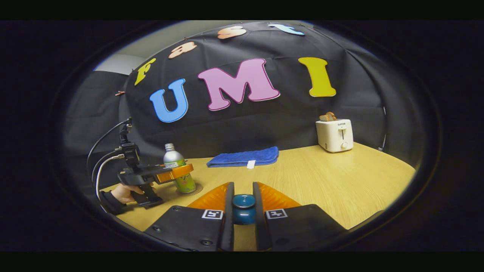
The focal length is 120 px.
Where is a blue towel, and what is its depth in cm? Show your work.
Position in the image: (225, 159)
Edges: (206, 164), (278, 154)
Span in the image = sqrt((278 - 206)**2 + (164 - 154)**2) = 73 px
True span ~ 36.1 cm
Distance = focal length * true span / span in the image = 120 * 36.1 / 73 = 59.3 cm
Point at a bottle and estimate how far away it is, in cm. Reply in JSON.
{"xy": [174, 159], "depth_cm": 29.3}
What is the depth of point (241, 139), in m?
0.65
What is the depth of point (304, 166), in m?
0.39
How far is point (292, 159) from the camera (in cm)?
48.4
